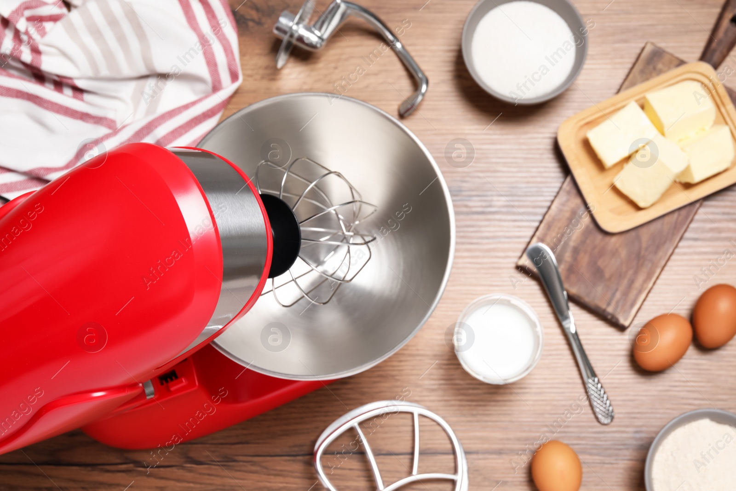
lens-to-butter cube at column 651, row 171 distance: 56.0 cm.
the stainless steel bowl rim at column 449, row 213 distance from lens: 47.2 cm.
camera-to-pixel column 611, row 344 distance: 57.4 cm.
